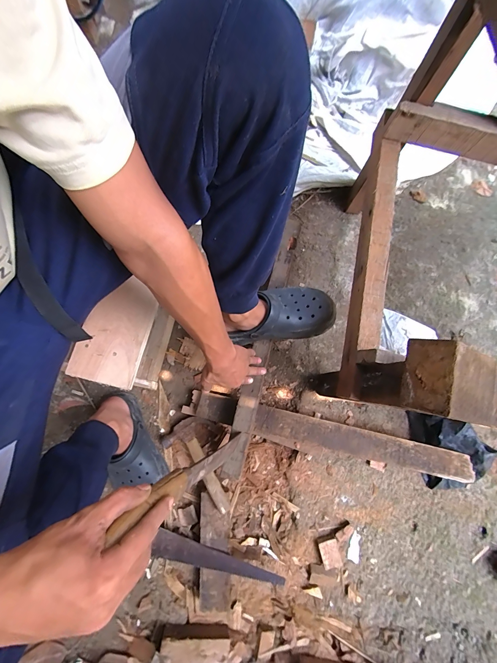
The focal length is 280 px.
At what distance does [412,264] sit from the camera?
2.570 feet

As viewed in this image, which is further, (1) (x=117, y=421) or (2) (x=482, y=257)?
(2) (x=482, y=257)

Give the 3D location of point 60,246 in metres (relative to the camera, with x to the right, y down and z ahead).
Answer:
(-0.204, -0.092, 0.305)

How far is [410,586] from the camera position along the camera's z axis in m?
0.635

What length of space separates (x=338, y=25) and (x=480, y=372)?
1.091 meters

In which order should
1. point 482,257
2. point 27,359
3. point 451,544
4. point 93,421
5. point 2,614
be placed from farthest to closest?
point 482,257 → point 451,544 → point 93,421 → point 27,359 → point 2,614

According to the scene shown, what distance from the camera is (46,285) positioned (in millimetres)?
313

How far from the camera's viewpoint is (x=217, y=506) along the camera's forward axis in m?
0.608

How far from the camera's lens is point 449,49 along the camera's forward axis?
1.362 ft

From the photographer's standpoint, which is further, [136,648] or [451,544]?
[451,544]

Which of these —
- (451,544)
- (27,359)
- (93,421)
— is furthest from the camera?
(451,544)

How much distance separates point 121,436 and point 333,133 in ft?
3.208

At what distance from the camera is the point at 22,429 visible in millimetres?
322

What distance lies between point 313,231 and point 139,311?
55.3cm

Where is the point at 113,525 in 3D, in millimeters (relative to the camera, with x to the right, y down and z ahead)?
(-118, 169, 244)

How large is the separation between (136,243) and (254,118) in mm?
142

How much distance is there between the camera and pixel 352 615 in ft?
2.048

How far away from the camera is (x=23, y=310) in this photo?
1.039 ft

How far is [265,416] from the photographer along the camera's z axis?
645 millimetres

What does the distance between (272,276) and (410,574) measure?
30.01 inches

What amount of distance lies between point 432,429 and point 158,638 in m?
0.754

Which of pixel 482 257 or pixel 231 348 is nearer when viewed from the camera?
pixel 231 348

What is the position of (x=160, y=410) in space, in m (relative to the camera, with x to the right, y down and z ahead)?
(-0.220, 0.197, 0.704)
